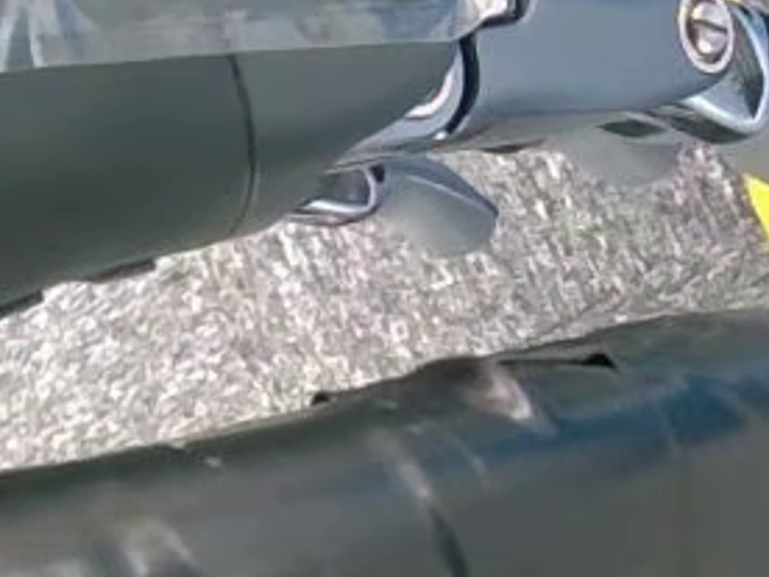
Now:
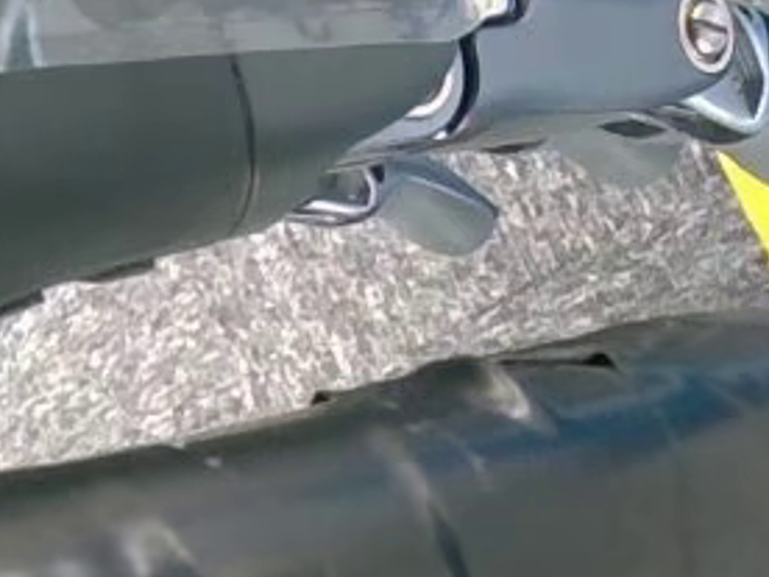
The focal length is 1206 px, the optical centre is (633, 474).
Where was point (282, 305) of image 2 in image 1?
[305, 339]
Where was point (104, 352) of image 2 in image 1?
[124, 383]
